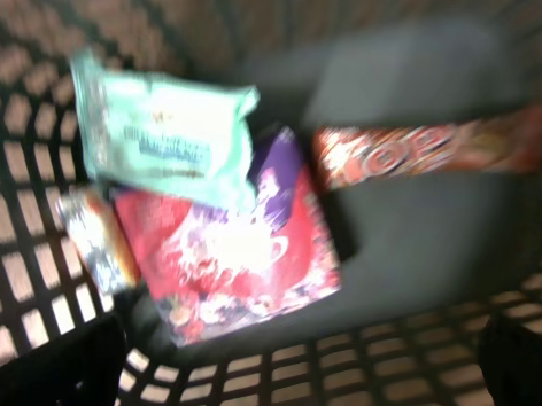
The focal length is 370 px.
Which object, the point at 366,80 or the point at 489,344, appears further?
the point at 366,80

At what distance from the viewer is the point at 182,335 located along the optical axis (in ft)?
0.851

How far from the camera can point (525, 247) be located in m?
0.288

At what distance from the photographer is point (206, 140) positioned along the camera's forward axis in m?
0.232

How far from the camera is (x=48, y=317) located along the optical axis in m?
0.233

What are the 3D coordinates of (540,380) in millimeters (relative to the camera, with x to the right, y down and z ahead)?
(53, 35, 68)

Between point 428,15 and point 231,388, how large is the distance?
1.013 feet

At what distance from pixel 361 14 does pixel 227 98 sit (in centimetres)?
11.5

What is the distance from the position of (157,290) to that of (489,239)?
258 mm

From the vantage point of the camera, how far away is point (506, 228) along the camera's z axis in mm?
288

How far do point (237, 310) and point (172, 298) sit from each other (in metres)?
0.044

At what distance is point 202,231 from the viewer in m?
0.250

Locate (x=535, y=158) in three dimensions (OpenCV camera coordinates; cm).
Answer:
(21.1, -3.5, 27.9)

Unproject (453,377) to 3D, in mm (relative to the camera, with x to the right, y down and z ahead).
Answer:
(106, 102, 207)

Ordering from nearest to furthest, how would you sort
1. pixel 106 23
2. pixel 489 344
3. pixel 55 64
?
pixel 489 344, pixel 106 23, pixel 55 64

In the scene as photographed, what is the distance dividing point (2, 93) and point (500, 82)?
0.336 meters

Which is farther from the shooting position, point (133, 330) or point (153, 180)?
point (133, 330)

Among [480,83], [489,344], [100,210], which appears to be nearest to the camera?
[489,344]

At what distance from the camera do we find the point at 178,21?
21.7 centimetres

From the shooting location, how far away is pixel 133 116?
23.7 cm

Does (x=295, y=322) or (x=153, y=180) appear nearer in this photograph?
(x=153, y=180)

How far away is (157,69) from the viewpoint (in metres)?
0.276
